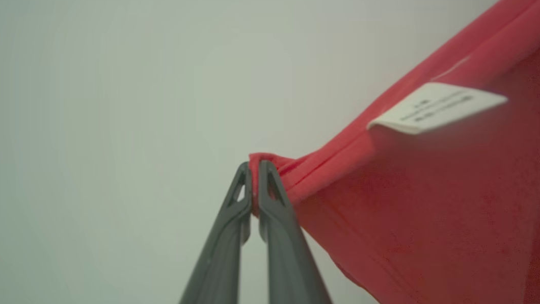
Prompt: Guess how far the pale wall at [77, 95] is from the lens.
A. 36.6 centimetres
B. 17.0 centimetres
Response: A.

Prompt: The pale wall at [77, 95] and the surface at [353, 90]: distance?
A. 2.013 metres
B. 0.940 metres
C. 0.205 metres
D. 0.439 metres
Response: D.

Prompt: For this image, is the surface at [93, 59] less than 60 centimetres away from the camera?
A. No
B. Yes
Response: B.

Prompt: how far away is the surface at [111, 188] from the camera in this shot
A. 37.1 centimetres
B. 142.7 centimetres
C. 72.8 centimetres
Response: A.

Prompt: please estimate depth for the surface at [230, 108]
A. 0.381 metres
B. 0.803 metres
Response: A.

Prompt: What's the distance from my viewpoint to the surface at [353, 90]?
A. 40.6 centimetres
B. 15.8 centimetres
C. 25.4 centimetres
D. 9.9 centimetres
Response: A.

